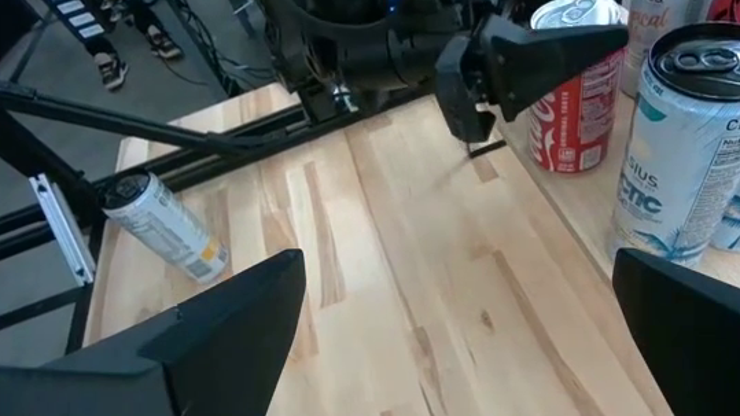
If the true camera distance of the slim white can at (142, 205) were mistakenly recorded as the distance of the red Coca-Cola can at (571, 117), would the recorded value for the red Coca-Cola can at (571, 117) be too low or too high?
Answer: Too high
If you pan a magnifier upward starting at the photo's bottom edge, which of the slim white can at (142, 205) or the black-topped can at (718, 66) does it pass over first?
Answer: The slim white can
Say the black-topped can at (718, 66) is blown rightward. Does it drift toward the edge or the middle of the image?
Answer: The edge
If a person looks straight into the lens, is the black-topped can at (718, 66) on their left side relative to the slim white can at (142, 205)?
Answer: Yes
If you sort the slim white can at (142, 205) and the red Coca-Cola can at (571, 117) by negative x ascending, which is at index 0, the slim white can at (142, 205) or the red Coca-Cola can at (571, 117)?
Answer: The red Coca-Cola can
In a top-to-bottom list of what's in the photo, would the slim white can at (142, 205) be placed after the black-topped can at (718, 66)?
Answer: Yes
